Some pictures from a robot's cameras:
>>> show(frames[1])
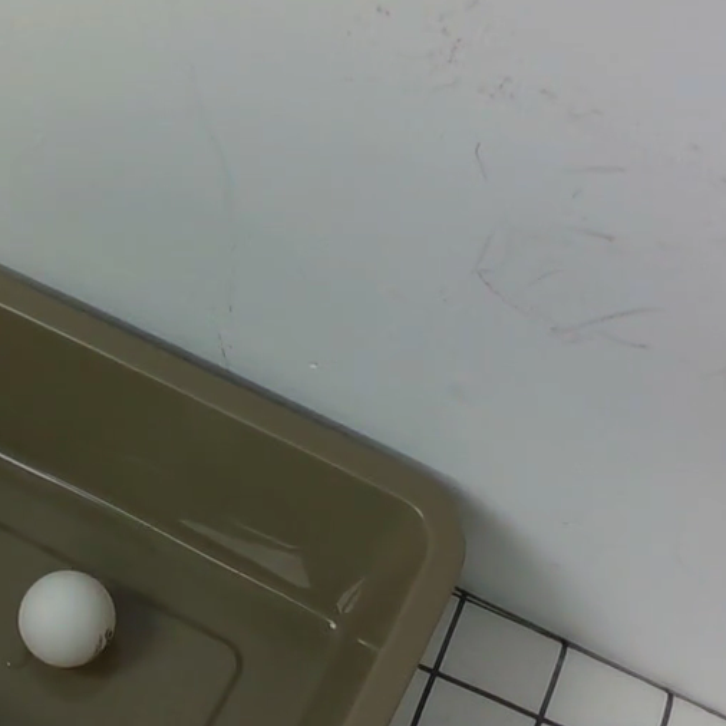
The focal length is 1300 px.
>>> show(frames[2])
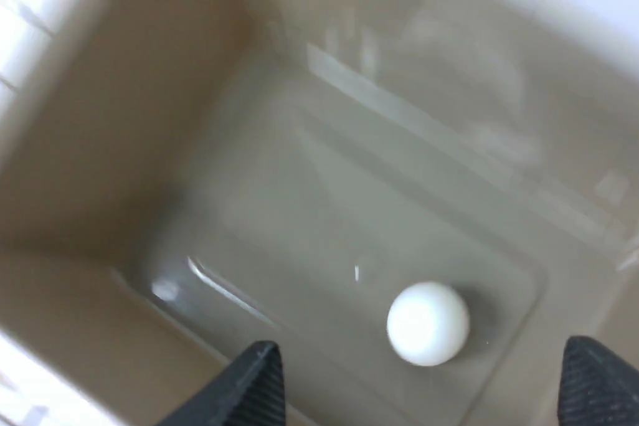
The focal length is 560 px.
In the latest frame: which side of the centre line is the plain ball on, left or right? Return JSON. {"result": "right"}
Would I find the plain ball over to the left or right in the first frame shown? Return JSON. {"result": "left"}
